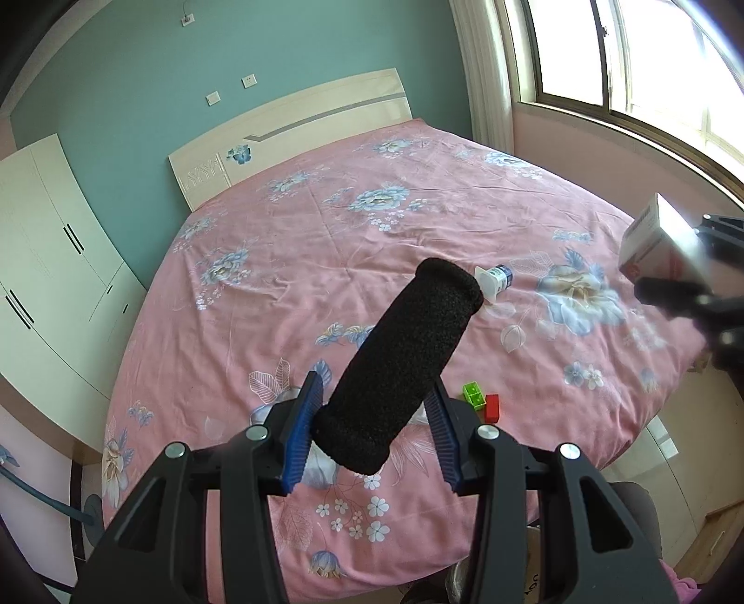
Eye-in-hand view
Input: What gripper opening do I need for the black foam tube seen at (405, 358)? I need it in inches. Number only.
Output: 1.1
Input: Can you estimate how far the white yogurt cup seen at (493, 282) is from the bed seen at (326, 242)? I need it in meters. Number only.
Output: 0.514
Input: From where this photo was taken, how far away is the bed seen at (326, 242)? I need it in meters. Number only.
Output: 0.831
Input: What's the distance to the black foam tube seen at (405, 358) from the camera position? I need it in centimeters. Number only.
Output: 9.5
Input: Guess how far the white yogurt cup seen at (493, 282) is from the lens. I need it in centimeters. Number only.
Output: 51.0
